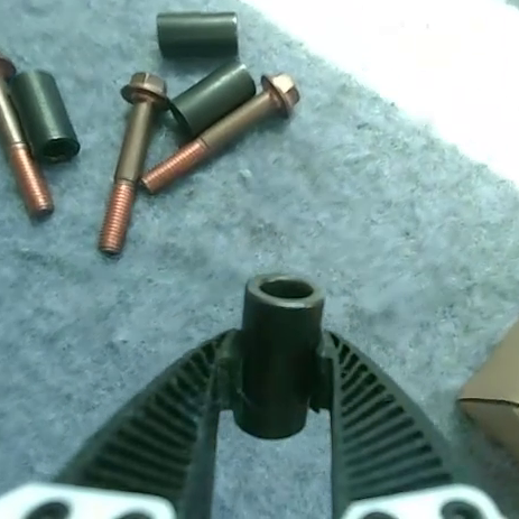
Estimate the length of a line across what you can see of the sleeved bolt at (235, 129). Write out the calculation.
Physical span ≈ 7.0 cm
Opposite edges: (164, 188), (293, 82)
Span in pixels = √((293 − 164)² + (188 − 82)²) = 167 px
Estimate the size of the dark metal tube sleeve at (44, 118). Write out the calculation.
Physical span ≈ 3.7 cm
Opposite edges: (26, 71), (60, 160)
Span in pixels = √((60 − 26)² + (160 − 71)²) = 95 px
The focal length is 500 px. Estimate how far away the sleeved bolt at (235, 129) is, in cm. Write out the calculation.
Depth = focal length × physical span / span in pixels = 500 × 7.0 / 167 = 21.0 cm
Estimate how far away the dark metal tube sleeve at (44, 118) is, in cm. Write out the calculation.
Depth = focal length × physical span / span in pixels = 500 × 3.7 / 95 = 19.5 cm
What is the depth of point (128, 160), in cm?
20.4
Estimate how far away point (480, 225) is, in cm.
21.8
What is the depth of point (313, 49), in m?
0.236
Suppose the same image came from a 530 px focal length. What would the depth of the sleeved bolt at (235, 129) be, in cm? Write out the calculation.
Depth = focal length × physical span / span in pixels = 530 × 7.0 / 167 = 22.2 cm
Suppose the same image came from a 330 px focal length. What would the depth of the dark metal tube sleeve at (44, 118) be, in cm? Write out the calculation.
Depth = focal length × physical span / span in pixels = 330 × 3.7 / 95 = 12.9 cm
